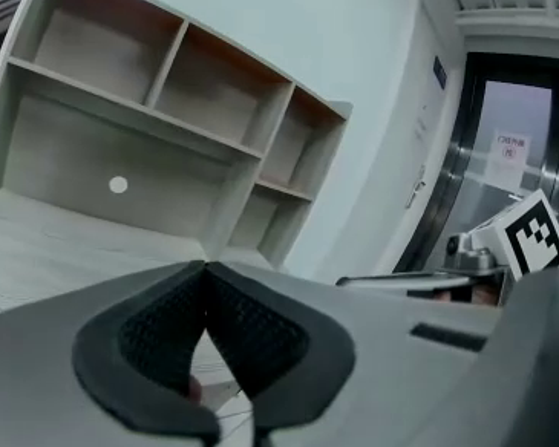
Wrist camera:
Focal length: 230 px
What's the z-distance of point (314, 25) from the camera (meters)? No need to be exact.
About 0.62 meters from the camera.

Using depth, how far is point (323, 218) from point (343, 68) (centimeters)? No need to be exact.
Best guess: 64 centimeters.

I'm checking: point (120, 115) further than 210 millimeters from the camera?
yes

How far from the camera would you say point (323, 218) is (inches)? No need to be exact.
Roughly 43 inches.

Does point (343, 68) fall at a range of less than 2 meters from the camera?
yes

